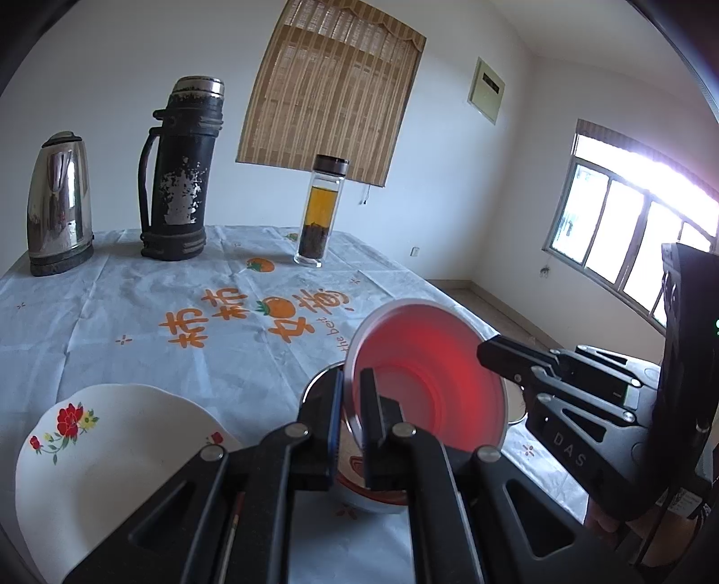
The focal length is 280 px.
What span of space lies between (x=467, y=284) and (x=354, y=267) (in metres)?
3.166

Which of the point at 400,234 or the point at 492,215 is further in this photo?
the point at 492,215

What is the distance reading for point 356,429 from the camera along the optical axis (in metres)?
0.112

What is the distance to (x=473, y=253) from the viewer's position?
3.130 m

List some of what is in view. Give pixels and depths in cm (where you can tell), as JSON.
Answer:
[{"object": "glass tea bottle", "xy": [319, 210]}, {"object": "translucent red-and-white plastic bowl", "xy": [427, 373], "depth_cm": 18.6}, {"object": "white flowered plate", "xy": [112, 449]}, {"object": "steel kettle", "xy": [59, 202]}, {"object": "worn black thermos", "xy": [184, 175], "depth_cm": 35.0}, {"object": "table", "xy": [157, 292], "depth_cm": 31.5}]

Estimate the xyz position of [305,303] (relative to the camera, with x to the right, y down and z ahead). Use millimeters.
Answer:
(-67, -6, 399)

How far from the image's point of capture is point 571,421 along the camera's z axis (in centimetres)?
8.0

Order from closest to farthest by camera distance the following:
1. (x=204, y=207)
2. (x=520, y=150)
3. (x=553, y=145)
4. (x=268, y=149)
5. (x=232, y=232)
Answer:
(x=204, y=207)
(x=232, y=232)
(x=268, y=149)
(x=553, y=145)
(x=520, y=150)

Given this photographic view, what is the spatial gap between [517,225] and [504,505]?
11.645 ft

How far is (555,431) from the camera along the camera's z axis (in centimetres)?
8.3

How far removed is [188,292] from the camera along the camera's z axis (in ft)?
1.108

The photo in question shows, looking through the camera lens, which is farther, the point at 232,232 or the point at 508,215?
the point at 508,215

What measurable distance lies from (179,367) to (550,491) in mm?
401

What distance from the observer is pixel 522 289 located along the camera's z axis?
111.24 inches

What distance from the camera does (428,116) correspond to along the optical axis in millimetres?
1874

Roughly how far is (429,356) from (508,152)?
354.2cm

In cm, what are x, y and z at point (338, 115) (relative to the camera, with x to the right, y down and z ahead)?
(-8.8, -133.9, 158.2)

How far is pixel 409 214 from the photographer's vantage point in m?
2.343
